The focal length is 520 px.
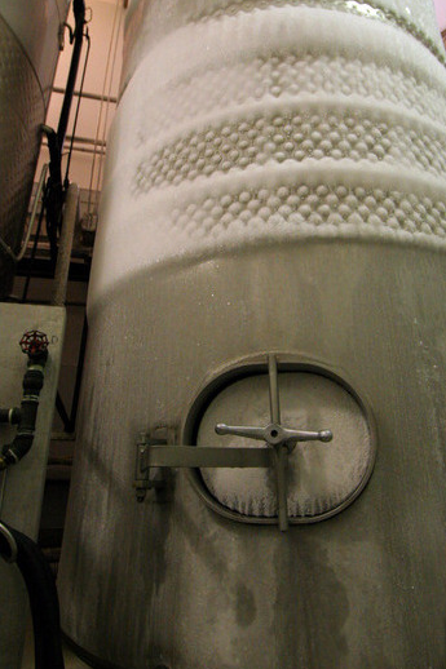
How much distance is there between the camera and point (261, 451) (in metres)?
1.15

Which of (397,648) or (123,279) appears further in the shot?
(123,279)

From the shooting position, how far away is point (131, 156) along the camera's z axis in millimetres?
1731

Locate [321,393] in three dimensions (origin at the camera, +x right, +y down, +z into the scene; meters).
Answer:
(0.23, 0.13, 1.22)

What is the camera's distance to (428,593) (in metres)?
1.10

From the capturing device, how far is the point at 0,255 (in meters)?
2.13

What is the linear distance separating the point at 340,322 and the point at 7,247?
153 cm

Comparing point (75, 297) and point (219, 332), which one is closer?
point (219, 332)

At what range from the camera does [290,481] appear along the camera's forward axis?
46.3 inches

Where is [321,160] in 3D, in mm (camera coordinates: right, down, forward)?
(265, -471, 1355)

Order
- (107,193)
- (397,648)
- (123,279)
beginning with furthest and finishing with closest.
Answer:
(107,193) → (123,279) → (397,648)

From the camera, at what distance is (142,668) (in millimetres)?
1224

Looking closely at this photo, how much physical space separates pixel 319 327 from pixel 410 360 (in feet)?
0.76

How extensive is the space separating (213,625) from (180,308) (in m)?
0.73

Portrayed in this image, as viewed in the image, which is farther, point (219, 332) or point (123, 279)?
point (123, 279)

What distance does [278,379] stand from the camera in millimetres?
1239

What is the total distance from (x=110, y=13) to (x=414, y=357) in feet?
14.5

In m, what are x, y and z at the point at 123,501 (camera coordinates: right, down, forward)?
(-0.25, 0.42, 1.37)

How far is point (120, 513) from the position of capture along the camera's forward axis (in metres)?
1.37

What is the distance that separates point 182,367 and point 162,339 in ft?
0.36

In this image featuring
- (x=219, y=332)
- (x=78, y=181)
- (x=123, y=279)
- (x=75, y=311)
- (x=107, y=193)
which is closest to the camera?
(x=219, y=332)

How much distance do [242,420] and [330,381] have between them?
228mm

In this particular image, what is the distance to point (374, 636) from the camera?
1078 millimetres
